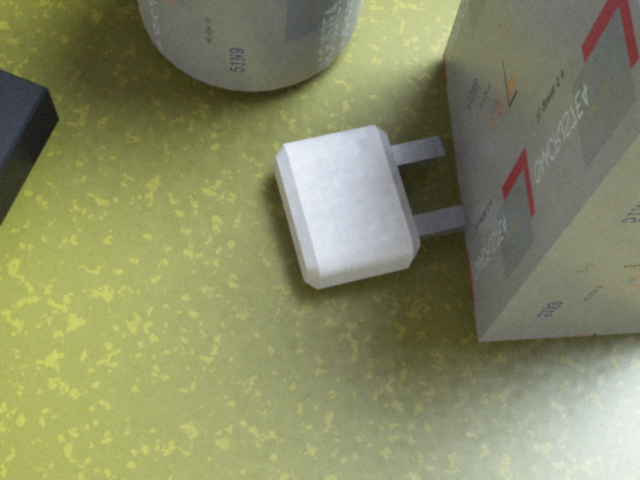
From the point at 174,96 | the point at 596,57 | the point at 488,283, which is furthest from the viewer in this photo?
the point at 174,96

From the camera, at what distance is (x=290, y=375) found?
0.987 feet

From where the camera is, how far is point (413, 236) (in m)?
0.298

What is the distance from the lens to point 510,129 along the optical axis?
261mm

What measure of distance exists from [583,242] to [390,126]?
0.358 feet

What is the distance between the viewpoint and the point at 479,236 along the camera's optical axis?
0.980 ft

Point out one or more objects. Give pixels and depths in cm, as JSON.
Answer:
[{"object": "plug", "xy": [357, 204], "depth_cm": 29.9}]

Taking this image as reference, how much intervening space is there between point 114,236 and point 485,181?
0.105m

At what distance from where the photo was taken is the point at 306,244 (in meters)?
0.296

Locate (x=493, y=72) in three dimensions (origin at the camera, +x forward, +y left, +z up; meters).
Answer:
(0.275, -0.043, 0.042)

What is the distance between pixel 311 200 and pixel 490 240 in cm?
5.0

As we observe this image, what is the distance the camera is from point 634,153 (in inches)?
7.39

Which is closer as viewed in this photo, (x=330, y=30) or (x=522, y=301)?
(x=522, y=301)

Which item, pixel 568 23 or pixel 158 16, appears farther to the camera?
pixel 158 16

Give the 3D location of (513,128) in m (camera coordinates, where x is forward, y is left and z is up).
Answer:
(0.258, -0.046, 0.026)

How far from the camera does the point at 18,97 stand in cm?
30.1

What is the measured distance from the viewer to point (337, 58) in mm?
335

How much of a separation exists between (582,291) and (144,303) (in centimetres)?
11.9
